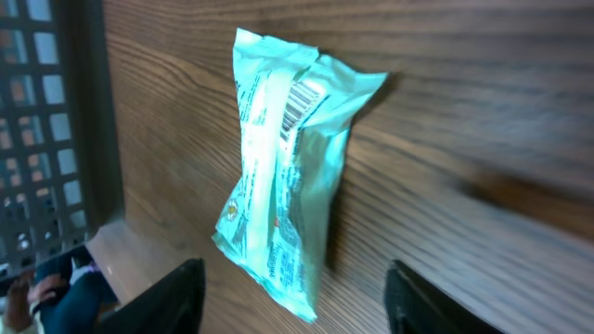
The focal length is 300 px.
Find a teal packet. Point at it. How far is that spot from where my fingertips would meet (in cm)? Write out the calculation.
Where the fingertips would meet: at (293, 276), depth ≈ 9.5 cm
Teal packet: at (303, 93), depth ≈ 12.0 cm
Forward = object depth - fingertip depth = 12.0 - 9.5 = 2.5 cm
Right of the fingertips ≈ 0.4 cm
Down from the fingertips ≈ -6.4 cm
Total distance = sqrt(forward^2 + right^2 + down^2) = sqrt(2.5^2 + 0.4^2 + (-6.4)^2) = 6.9 cm
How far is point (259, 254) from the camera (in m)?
0.153
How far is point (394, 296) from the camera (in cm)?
8.6
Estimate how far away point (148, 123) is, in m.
0.283
